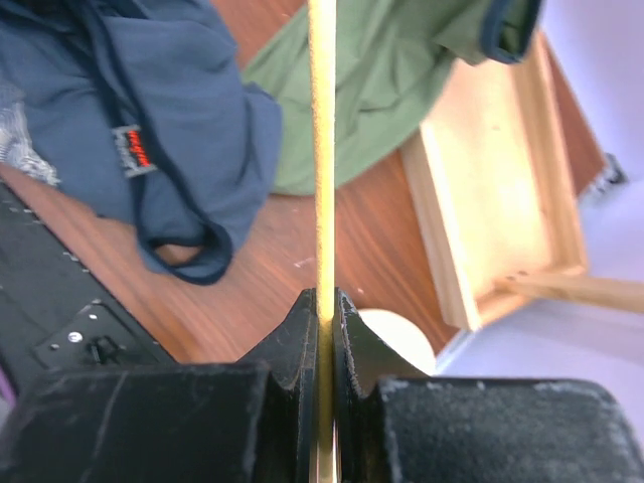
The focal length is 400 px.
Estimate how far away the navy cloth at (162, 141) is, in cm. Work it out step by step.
True size ≈ 20.5 cm
Opposite edges: (32, 141), (280, 141)
Size in the image = 280 − 32 = 248 px
Depth = focal length × true size / size in the image = 400 × 20.5 / 248 = 33.1 cm
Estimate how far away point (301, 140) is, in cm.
42.0
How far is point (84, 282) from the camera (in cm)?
38.1
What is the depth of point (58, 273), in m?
0.372
